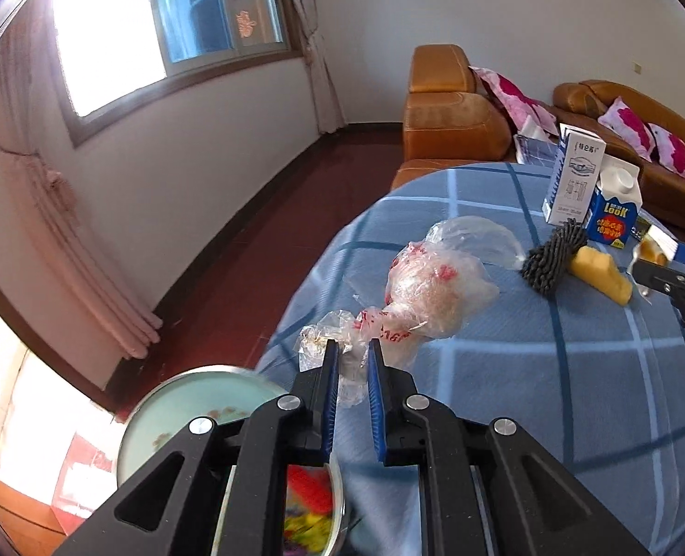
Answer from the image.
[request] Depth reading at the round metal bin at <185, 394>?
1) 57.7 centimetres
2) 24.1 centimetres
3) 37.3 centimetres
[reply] 2) 24.1 centimetres
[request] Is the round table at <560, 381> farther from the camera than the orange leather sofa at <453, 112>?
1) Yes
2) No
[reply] 2) No
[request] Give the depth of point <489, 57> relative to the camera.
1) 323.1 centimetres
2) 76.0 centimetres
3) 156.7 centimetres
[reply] 3) 156.7 centimetres
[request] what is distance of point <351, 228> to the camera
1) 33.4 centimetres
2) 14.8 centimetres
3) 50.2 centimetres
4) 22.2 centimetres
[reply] 1) 33.4 centimetres
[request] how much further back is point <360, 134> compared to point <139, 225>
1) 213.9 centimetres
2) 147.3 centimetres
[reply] 2) 147.3 centimetres
